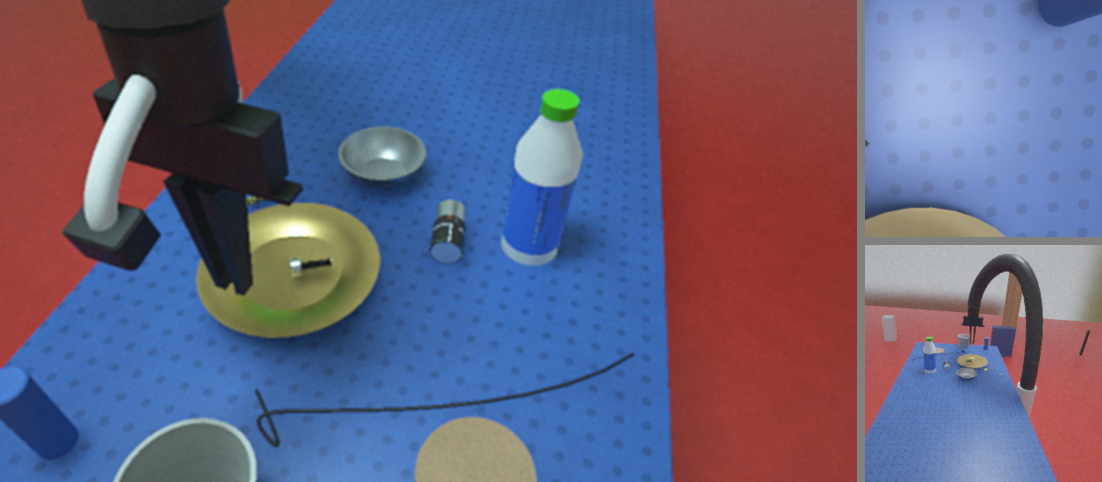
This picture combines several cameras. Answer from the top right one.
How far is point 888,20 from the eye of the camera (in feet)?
0.622

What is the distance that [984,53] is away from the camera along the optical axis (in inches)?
8.25

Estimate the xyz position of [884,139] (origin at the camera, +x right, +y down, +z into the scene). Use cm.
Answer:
(-6.4, 1.3, 19.6)

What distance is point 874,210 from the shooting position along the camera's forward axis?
0.650 feet

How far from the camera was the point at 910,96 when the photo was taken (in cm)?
19.8

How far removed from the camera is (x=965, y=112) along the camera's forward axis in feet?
0.689

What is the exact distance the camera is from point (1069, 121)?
232 mm

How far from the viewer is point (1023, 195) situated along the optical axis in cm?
22.9

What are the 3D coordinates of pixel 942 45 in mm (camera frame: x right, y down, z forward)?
(-27, -45, 201)

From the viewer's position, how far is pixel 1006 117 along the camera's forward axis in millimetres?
219

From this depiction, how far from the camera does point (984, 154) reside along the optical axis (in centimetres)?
21.7
